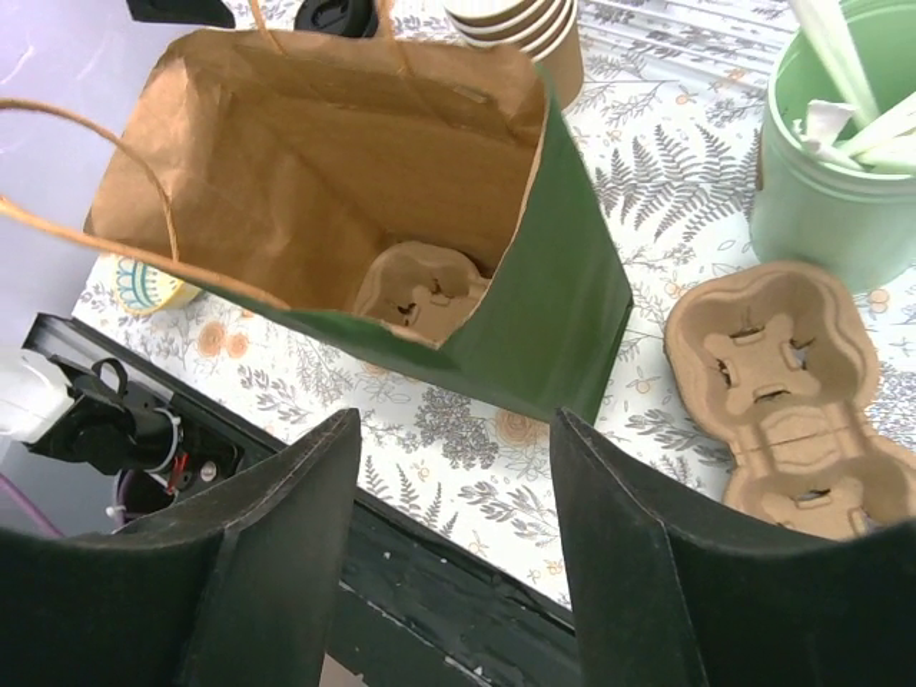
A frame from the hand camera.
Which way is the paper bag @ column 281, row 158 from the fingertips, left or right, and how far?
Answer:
For the paper bag @ column 281, row 158: 11.2 centimetres to the left.
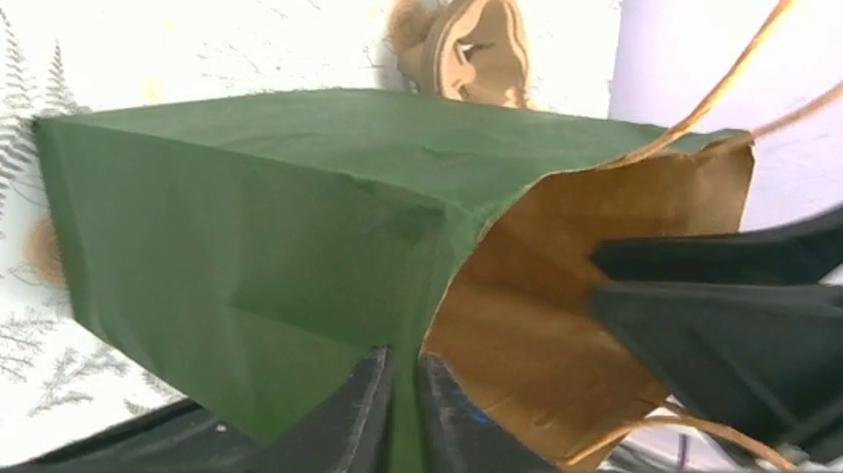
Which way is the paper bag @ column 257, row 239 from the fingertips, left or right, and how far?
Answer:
For the paper bag @ column 257, row 239: 4.6 centimetres to the left.
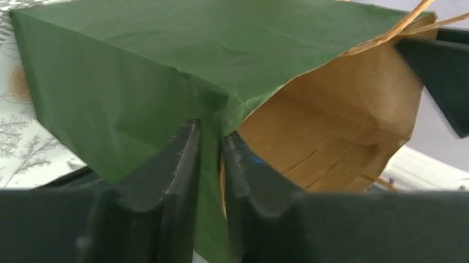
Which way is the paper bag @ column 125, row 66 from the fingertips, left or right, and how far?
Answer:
For the paper bag @ column 125, row 66: 4.6 centimetres to the left.
